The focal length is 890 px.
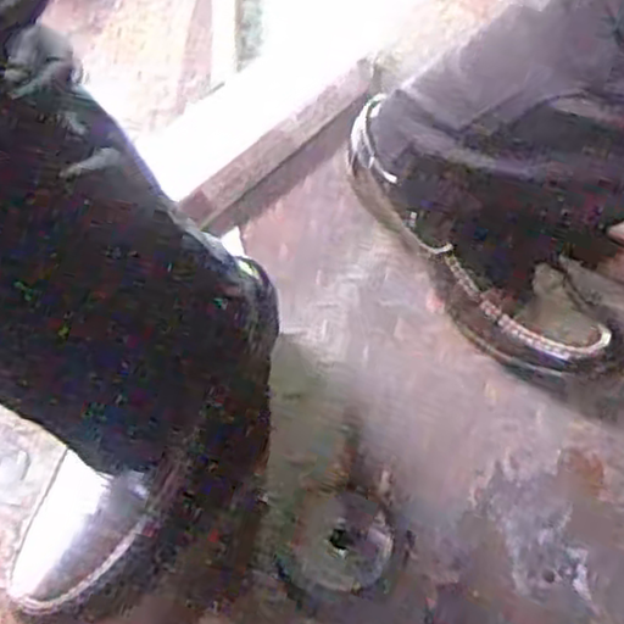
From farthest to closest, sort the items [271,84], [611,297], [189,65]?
[271,84] → [189,65] → [611,297]

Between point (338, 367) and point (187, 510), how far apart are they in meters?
0.173

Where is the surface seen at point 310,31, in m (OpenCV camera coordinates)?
(-0.002, -0.401, 1.249)

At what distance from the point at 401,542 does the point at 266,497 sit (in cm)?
10.0

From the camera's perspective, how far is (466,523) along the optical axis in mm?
652

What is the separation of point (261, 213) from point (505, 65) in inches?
12.39

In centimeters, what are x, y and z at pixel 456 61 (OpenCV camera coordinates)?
(10.6, -18.3, 64.9)

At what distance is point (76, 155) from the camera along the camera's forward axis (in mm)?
421

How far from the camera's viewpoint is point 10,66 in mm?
389

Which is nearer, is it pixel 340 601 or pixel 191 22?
pixel 340 601

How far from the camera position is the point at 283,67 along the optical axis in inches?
48.47

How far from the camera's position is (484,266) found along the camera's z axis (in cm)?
73.0

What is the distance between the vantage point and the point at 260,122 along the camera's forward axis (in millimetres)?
1215

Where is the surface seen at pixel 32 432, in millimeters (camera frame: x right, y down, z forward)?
(-220, 94, 701)

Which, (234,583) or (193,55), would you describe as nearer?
(234,583)

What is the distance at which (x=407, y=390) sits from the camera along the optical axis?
0.725 m

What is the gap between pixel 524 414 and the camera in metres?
0.711

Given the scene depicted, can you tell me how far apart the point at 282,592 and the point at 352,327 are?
0.230m

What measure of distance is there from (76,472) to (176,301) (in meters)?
0.148

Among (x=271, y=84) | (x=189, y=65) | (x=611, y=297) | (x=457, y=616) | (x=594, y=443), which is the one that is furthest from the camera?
(x=271, y=84)

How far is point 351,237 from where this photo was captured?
820mm

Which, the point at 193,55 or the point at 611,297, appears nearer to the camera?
the point at 611,297

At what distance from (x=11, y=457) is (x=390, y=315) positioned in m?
0.329
